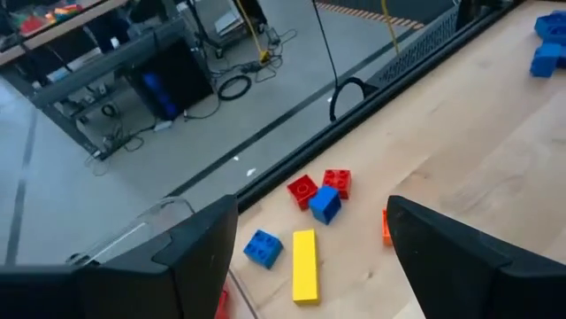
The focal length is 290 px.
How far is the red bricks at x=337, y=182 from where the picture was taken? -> 34.6 centimetres
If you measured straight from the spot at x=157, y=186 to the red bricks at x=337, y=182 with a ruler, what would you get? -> 171.3 centimetres
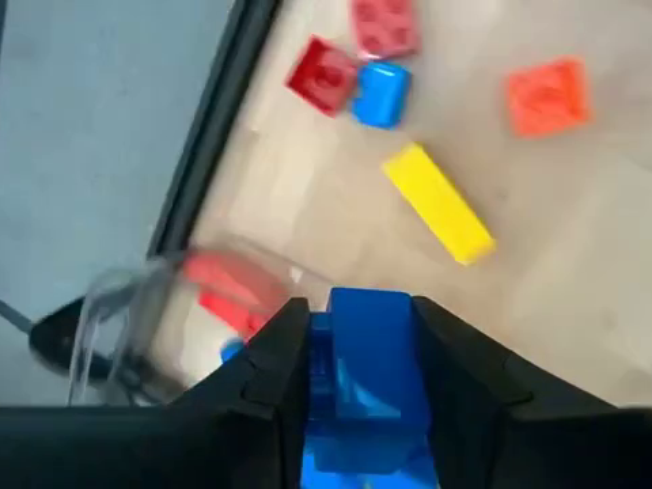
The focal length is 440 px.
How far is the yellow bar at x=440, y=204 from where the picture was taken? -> 25.3 centimetres
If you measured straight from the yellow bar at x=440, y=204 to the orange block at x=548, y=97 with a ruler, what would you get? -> 7.5 centimetres
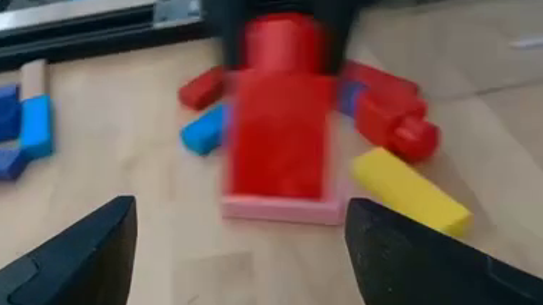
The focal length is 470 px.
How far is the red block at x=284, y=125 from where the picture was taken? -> 13.7 centimetres
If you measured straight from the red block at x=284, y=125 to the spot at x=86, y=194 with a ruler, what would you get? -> 23.6 centimetres
